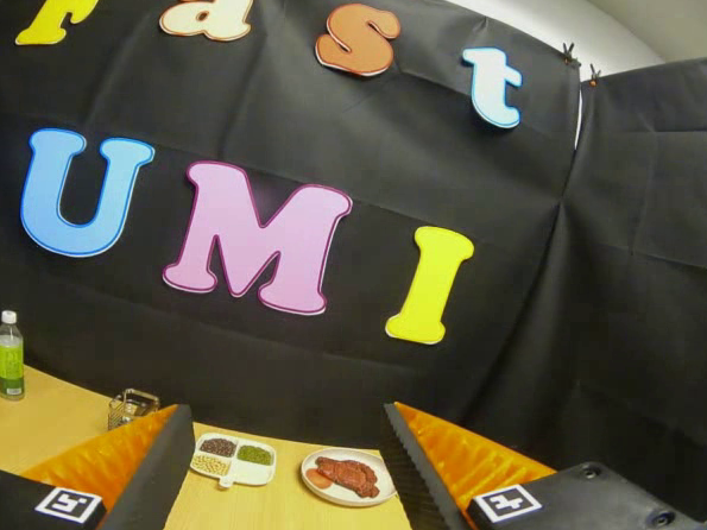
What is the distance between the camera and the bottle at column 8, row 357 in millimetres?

around 495 mm

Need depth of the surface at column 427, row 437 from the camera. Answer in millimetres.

around 117 mm

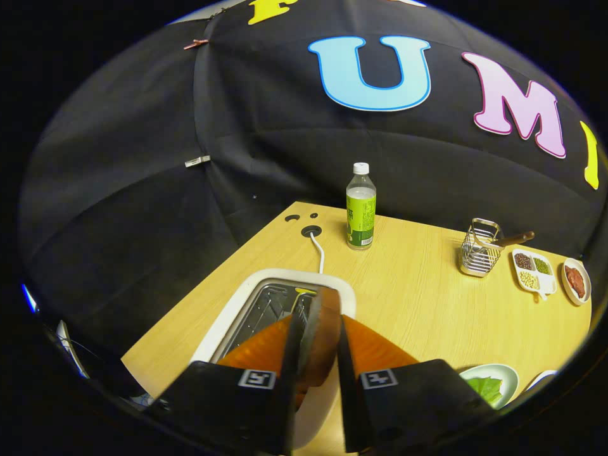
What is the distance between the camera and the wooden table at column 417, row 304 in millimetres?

around 301 mm

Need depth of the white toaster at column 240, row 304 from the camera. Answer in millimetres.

around 176 mm

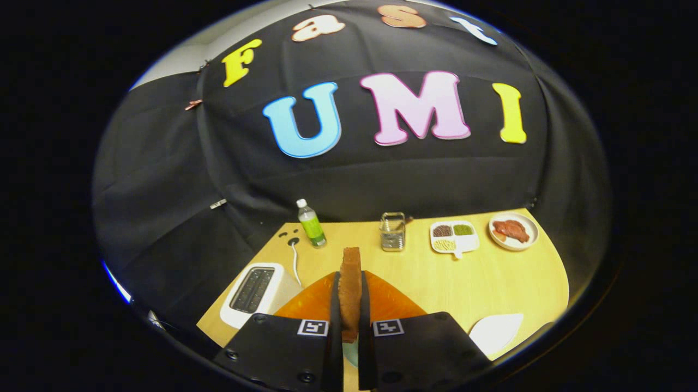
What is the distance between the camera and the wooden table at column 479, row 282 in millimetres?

around 326 mm

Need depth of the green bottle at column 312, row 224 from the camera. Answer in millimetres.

around 585 mm

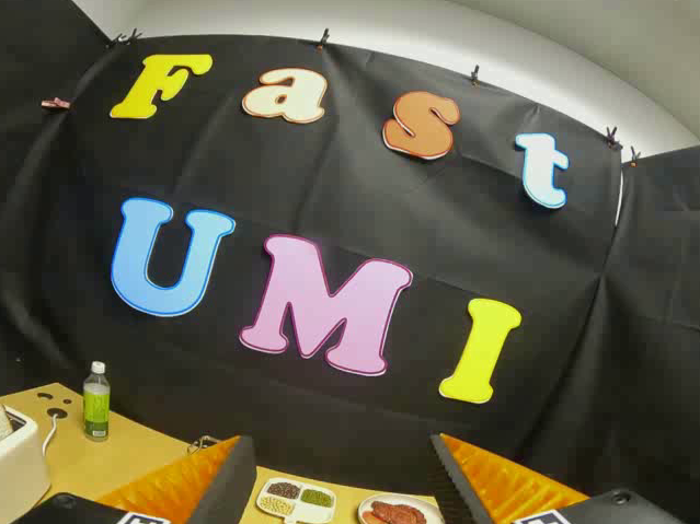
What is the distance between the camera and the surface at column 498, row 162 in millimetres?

around 888 mm

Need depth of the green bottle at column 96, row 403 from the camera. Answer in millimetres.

around 560 mm

